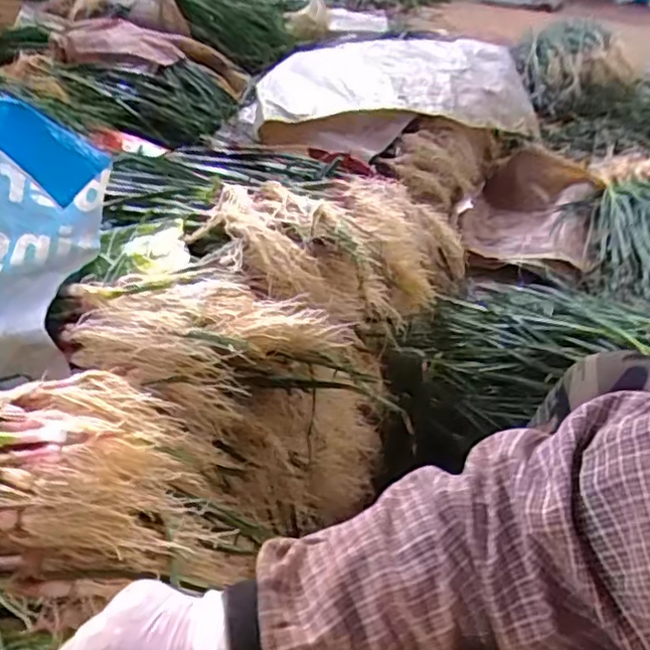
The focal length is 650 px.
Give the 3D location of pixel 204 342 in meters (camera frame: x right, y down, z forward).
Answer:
(-0.111, 0.016, 0.598)

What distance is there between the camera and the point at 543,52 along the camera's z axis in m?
2.122

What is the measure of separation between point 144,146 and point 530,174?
3.296 ft

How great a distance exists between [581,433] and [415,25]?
2.501m

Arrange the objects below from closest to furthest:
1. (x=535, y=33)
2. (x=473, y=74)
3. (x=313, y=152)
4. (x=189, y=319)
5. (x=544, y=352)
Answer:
(x=189, y=319) → (x=544, y=352) → (x=313, y=152) → (x=473, y=74) → (x=535, y=33)

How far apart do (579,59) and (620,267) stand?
3.042 ft

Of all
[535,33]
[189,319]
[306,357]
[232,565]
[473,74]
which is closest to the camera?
[232,565]

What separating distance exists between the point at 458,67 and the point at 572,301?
0.780 metres

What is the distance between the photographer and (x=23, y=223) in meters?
0.688

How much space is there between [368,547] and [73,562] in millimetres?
225

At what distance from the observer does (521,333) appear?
105.6cm

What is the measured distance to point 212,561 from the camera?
51.9cm

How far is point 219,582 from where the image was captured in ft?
1.715

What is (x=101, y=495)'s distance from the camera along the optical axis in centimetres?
47.2

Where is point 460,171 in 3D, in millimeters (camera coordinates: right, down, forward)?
(333, -378, 1598)

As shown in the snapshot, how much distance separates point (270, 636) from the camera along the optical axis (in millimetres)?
354

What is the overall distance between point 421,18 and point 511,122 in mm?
1087

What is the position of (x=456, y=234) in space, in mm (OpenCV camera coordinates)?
(291, -200, 1441)

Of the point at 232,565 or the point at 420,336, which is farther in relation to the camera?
the point at 420,336

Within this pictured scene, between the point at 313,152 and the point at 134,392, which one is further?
the point at 313,152

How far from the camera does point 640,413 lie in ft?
1.165

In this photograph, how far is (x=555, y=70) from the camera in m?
2.088

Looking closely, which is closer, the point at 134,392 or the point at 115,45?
the point at 134,392
